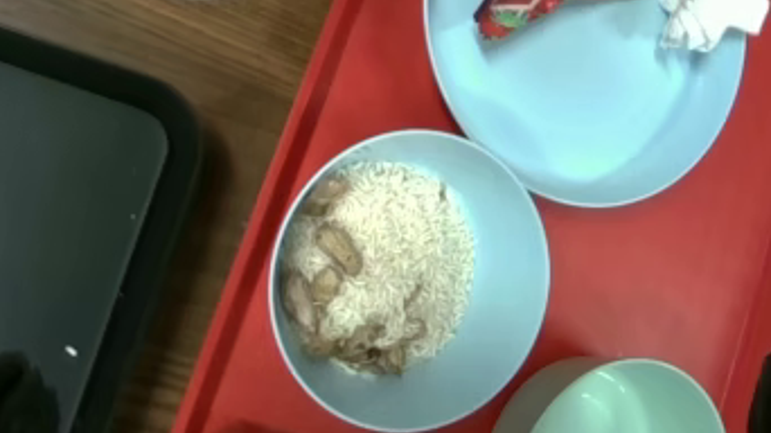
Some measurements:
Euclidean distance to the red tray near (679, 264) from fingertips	337 mm
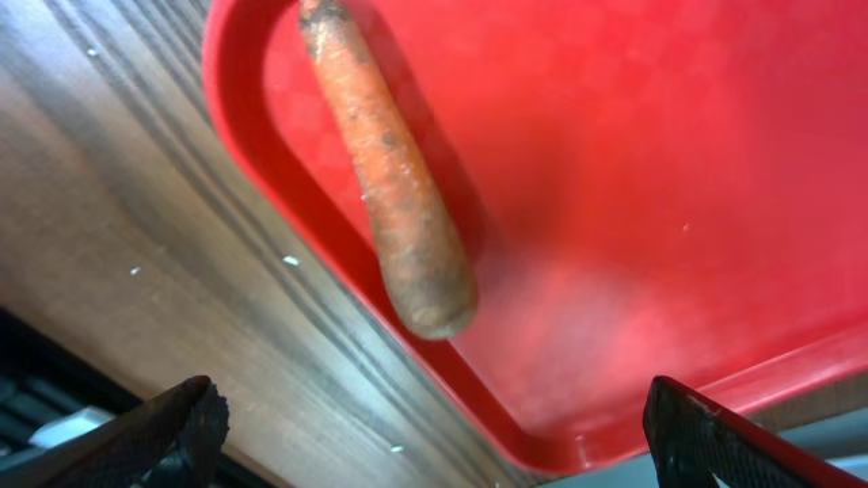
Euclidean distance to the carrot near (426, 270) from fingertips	69 mm
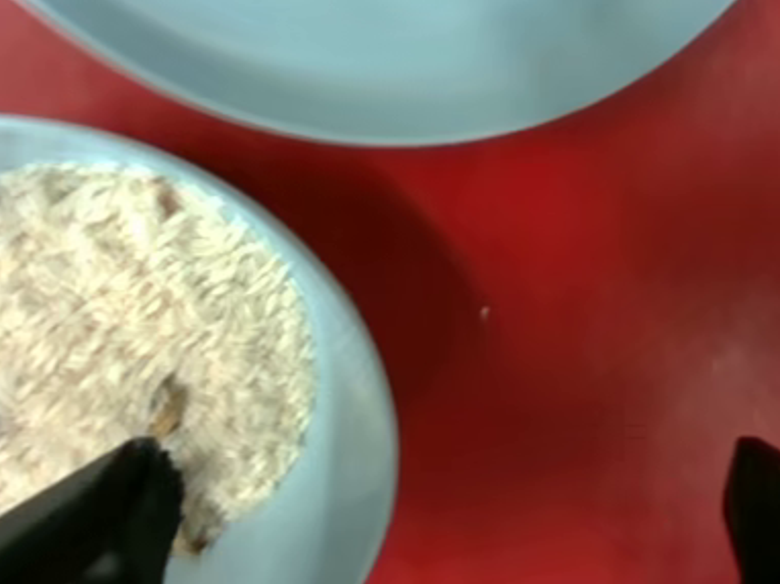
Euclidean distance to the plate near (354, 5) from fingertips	95 mm
